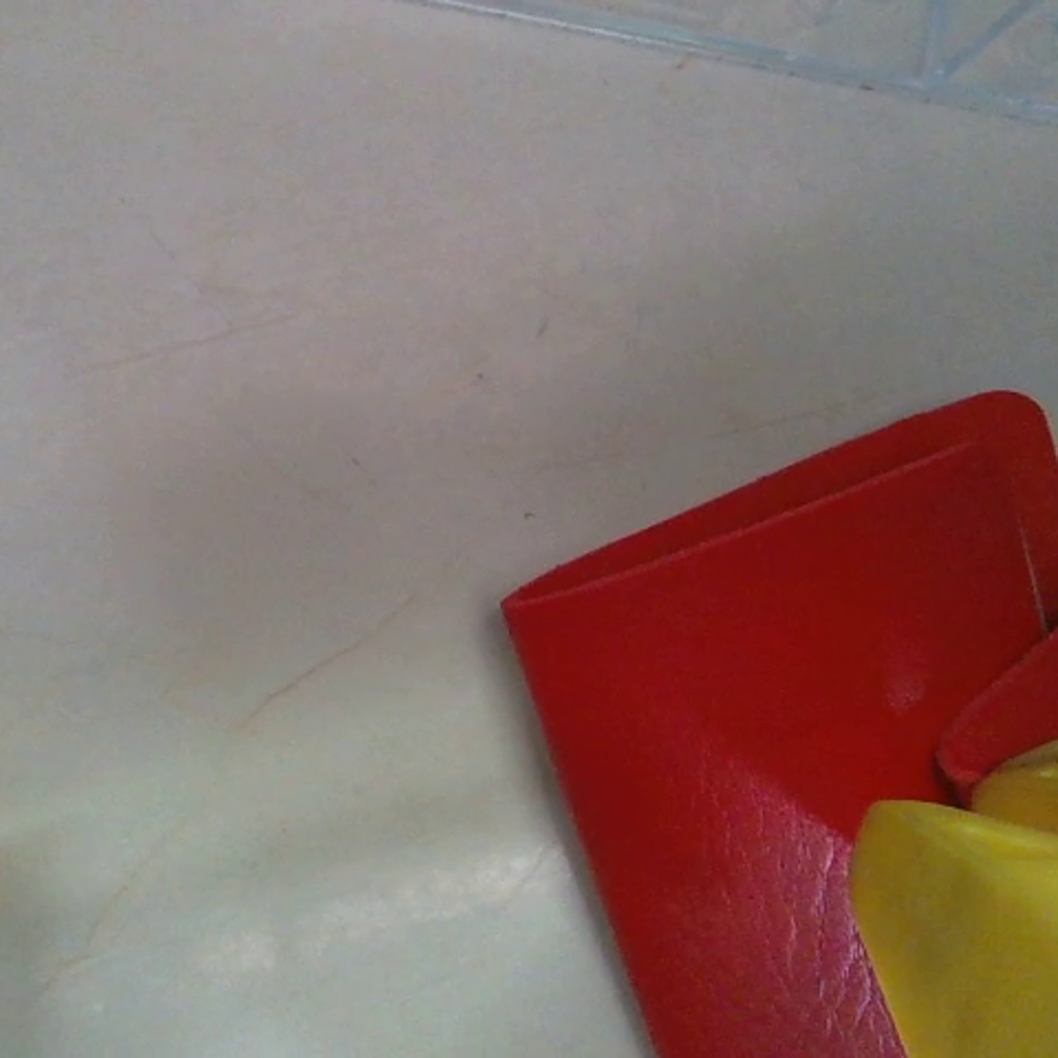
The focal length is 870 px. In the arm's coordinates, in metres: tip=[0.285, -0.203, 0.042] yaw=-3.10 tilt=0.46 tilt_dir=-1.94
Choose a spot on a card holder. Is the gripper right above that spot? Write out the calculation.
Card holder: pixel (776, 706)
Going straight down, the gripper lands at: (379, 776)
Error right in the picture: about 0.053 m
Error up in the picture: about 0.009 m
Picture right, in the arm's axes = (cos(yaw), sin(yaw)) = (cos(-3.10), sin(-3.10)) = (-0.999, -0.042)
Picture up, in the arm's axes = (-sin(yaw), cos(yaw)) = (0.042, -0.999)
Move = error right * picture right + error up * picture up = 0.053 * (-0.999, -0.042) + 0.009 * (0.042, -0.999) = (-0.053, -0.011) m
Target = tip + move = (0.285, -0.203) + (-0.053, -0.011) = (0.232, -0.214) m
Distance to move = sqrt((-0.053)^2 + (-0.011)^2) = 0.054 m
Lined up (within 0.02 m)? 0.054 >= 0.02, so no
